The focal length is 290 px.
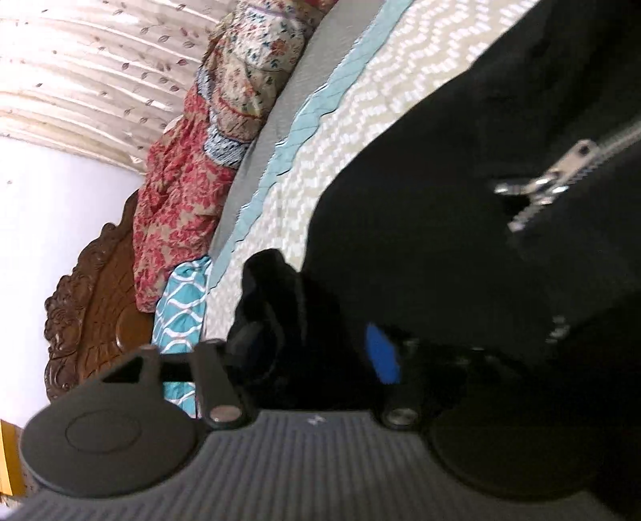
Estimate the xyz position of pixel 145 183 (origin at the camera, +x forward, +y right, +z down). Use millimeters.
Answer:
(1090, -704, -306)

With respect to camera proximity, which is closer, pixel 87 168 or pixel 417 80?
pixel 417 80

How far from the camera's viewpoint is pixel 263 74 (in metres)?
0.508

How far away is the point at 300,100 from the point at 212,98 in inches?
17.19

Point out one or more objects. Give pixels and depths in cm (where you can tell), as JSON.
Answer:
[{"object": "carved wooden headboard", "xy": [92, 313], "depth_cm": 90.0}, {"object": "silver zipper", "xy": [561, 176]}, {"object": "teal pillow", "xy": [180, 305], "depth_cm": 77.1}, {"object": "pants", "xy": [461, 241]}]

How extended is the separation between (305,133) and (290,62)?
262 mm

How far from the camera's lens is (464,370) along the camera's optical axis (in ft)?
0.236

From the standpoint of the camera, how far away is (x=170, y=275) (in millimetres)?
853

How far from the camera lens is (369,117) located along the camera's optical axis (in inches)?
9.58

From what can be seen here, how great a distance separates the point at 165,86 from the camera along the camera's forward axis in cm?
104.9

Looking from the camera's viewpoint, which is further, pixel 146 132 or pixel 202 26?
pixel 146 132

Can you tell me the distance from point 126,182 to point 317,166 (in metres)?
1.419

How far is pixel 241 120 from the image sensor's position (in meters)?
0.584

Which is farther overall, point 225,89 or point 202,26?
point 202,26

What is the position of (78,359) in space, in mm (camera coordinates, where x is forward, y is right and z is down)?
(814, -881, 395)

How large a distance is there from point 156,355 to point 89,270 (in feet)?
3.970

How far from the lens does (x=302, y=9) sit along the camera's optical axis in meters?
0.414

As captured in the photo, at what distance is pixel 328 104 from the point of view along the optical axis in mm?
333
